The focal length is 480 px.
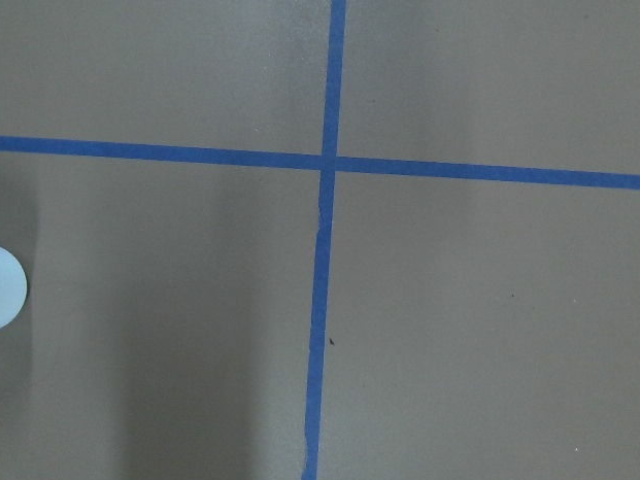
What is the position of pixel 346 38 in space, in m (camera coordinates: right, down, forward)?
(0.018, -0.136, 0.320)

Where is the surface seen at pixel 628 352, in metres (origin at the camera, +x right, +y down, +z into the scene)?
(0.209, 0.077, 0.323)

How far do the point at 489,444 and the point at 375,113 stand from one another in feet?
0.772

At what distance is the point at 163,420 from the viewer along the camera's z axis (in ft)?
1.033

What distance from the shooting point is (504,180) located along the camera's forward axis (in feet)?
1.056

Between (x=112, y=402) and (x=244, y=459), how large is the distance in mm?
95

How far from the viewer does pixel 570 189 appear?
323 millimetres

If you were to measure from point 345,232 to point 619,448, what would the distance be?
0.237 metres

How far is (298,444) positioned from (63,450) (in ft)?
0.509

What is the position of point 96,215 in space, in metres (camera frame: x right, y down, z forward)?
(-0.148, -0.016, 0.315)

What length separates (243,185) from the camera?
0.317 m

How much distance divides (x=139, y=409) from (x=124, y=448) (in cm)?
2.8

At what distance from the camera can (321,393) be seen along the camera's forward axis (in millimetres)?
318

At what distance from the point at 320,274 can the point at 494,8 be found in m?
0.216

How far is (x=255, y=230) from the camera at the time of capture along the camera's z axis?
31.7 centimetres

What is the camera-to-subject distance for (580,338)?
0.322m

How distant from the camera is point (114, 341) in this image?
1.031 ft

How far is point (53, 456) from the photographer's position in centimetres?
31.3
